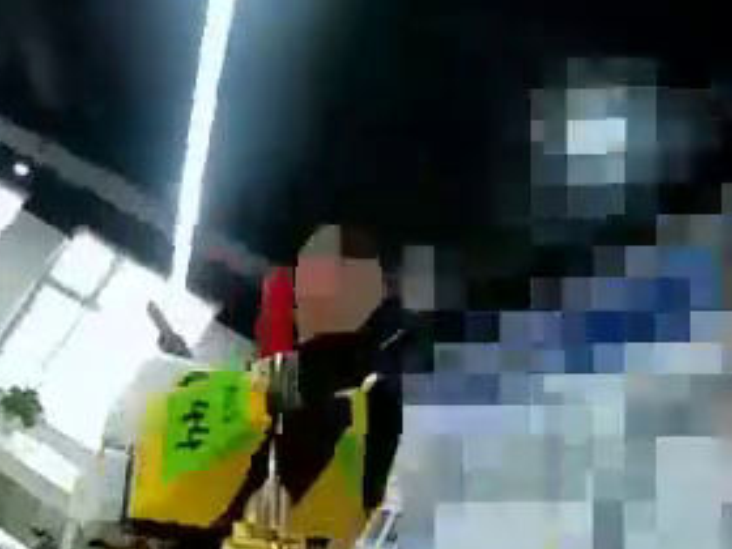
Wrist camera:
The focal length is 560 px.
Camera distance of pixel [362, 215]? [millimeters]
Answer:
About 3511 millimeters.
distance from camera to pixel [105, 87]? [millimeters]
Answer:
About 3248 millimeters.
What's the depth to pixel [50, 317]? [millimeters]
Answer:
About 4269 millimeters.
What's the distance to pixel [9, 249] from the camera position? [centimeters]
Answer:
About 433.7 centimeters.
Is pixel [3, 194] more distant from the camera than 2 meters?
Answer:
Yes.
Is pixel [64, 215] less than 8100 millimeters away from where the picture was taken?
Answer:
Yes.
